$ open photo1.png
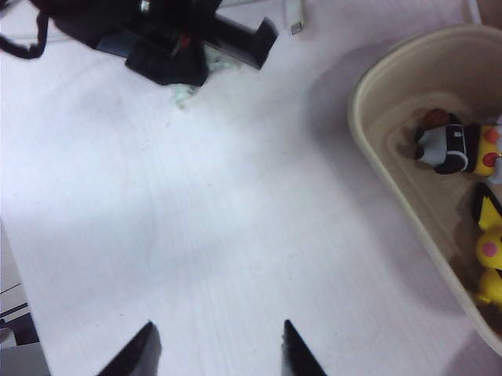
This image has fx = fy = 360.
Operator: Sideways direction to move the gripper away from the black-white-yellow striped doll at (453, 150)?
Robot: Left.
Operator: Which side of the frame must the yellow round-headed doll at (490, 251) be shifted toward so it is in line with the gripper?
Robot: Left.
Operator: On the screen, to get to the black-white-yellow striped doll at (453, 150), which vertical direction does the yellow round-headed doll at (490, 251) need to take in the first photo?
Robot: Up.
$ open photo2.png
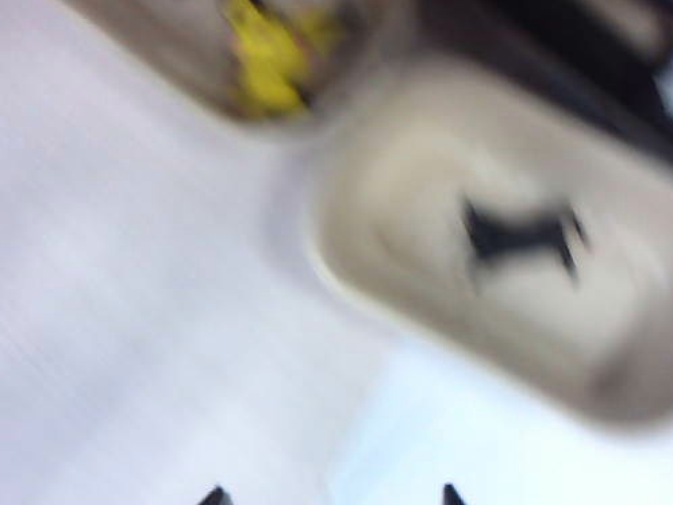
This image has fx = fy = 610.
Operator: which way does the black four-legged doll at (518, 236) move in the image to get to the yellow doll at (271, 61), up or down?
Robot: Up.
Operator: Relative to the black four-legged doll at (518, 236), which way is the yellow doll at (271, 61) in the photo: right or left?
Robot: Left.
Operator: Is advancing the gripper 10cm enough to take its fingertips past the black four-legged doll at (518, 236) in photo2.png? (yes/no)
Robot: No.
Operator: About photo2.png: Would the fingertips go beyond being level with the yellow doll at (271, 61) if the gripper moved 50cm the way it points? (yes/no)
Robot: Yes.
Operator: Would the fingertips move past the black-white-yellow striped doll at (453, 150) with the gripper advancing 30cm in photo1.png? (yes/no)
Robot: Yes.
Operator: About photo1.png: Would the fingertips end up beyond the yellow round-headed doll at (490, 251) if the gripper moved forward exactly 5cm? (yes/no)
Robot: No.
